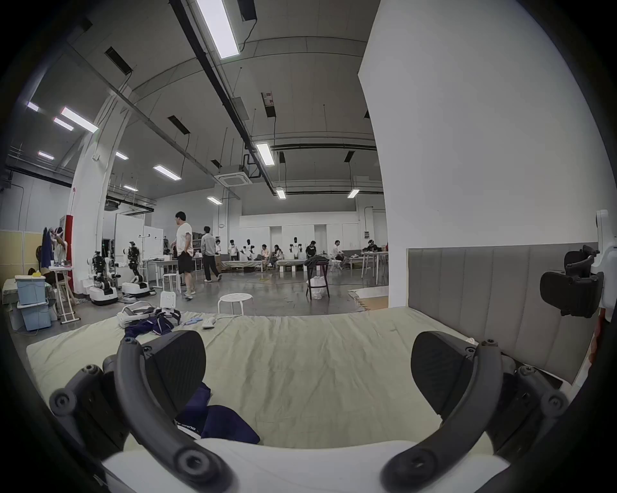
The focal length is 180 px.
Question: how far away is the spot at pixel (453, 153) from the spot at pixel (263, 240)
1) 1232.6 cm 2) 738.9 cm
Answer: 2) 738.9 cm

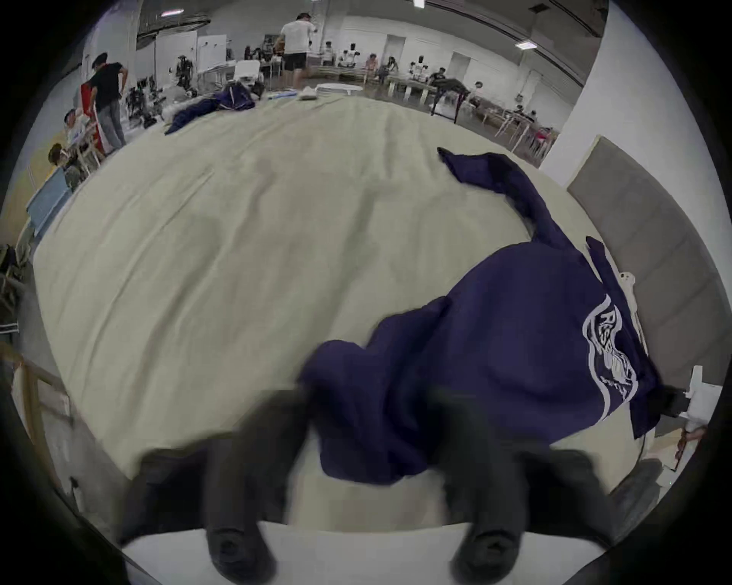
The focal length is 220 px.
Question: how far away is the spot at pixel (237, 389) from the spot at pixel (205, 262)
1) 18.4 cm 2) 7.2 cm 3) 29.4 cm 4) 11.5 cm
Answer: 4) 11.5 cm

